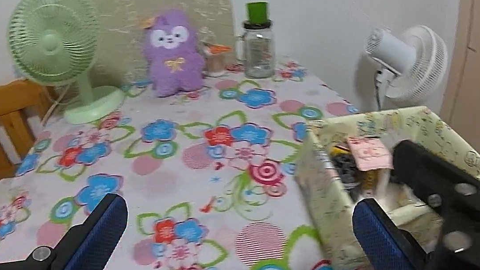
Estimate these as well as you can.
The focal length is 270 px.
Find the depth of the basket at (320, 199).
26.4 centimeters

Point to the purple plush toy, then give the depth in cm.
(174, 57), 61.3 centimeters

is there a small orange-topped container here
Yep

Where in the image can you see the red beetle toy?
Can't see any red beetle toy

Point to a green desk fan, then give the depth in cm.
(56, 44), 42.4 centimeters

